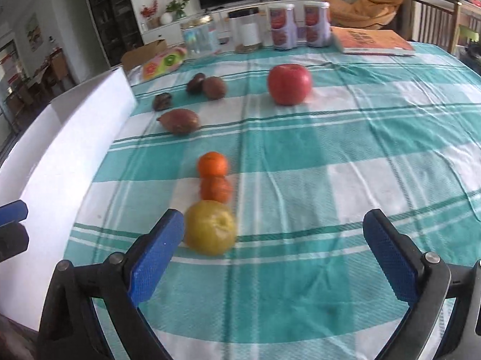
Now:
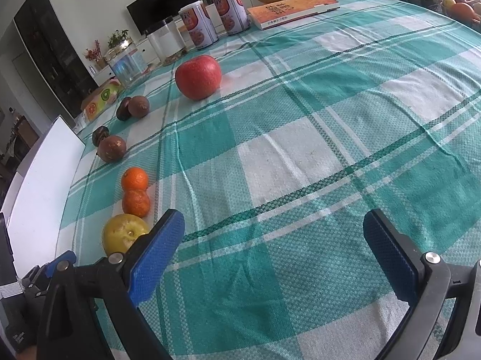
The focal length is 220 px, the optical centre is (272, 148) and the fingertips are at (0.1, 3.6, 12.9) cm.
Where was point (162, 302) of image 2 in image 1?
[232, 292]
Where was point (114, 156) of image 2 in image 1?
[185, 130]
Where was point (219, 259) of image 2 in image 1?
[303, 261]
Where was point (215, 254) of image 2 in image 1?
[301, 257]
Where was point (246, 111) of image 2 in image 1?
[334, 134]
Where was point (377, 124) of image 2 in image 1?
[436, 181]
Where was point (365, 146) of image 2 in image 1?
[426, 197]
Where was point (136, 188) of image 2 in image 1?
[220, 175]
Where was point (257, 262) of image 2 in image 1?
[336, 270]
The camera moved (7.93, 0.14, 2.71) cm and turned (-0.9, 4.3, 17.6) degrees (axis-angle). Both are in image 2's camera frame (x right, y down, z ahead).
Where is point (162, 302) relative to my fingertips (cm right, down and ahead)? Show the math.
Match in image 1: (232, 292)
Lens distortion: too large to triangulate
Depth by eye ≈ 12.5 cm
Right of the camera ≈ -8.7 cm
Down from the camera ≈ 12.2 cm
Offset = (right, down, depth) − fingertips = (-8.7, 12.2, 12.5) − (0.1, 3.6, 12.9) = (-8.8, 8.6, -0.4) cm
Between the fingers? no
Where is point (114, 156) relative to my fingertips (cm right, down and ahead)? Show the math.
Match in image 1: (185, 130)
Lens distortion: too large to triangulate
Depth by eye ≈ 25.6 cm
Right of the camera ≈ -22.8 cm
Down from the camera ≈ 1.1 cm
Offset = (right, down, depth) − fingertips = (-22.8, 1.1, 25.6) − (0.1, 3.6, 12.9) = (-22.9, -2.5, 12.7) cm
Between the fingers? no
